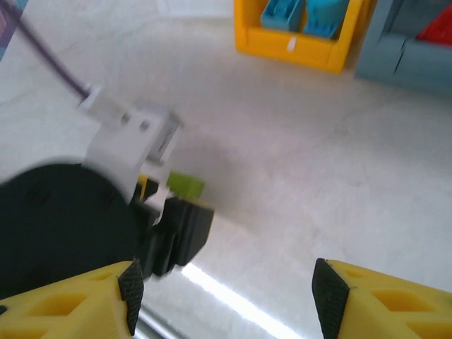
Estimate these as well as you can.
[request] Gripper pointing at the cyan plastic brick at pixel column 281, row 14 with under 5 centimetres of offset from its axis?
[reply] no
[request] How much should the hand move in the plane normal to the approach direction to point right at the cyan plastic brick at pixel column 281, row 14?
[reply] right by 6.0 centimetres, up by 9.2 centimetres
